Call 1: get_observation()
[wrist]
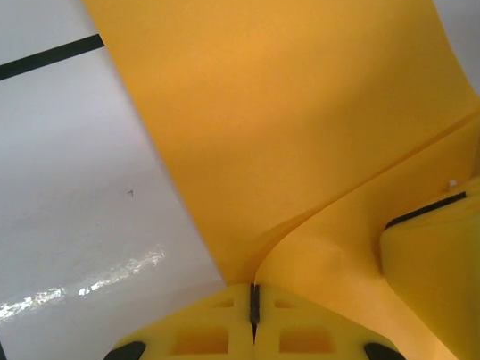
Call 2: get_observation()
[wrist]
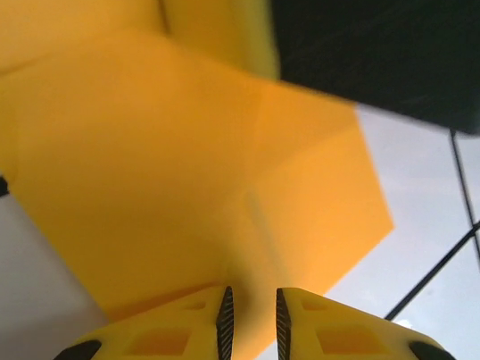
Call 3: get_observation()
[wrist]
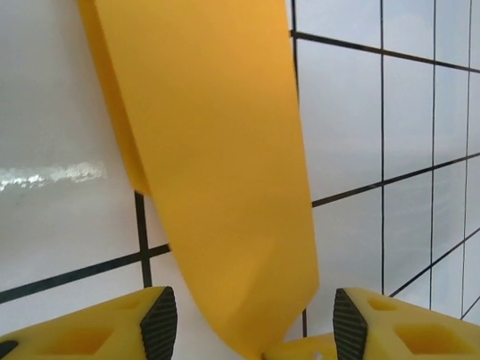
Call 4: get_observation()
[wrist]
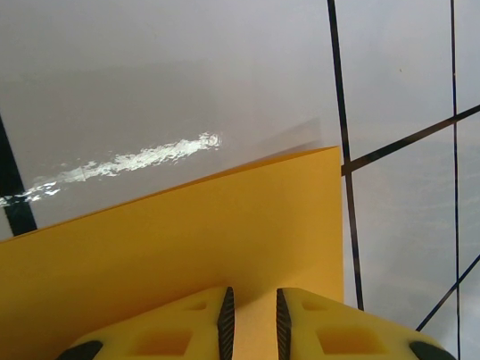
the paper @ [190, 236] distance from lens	0.085m
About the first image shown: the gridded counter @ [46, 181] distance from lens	0.094m
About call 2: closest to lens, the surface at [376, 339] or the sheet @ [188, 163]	the surface at [376, 339]
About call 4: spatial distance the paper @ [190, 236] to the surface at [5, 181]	0.039m
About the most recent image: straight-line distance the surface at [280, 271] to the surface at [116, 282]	0.048m
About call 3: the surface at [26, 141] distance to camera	0.117m
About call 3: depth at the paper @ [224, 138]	0.166m
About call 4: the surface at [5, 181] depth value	0.063m
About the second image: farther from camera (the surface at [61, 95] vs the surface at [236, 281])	the surface at [236, 281]
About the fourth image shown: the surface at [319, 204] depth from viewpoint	0.112m
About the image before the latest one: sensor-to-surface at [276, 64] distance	0.184m
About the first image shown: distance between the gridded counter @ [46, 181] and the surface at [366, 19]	0.102m
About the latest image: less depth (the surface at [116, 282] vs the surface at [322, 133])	the surface at [116, 282]
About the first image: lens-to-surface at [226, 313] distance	0.075m
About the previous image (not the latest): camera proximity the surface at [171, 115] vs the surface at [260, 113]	the surface at [171, 115]
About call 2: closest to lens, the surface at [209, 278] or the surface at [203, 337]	the surface at [203, 337]
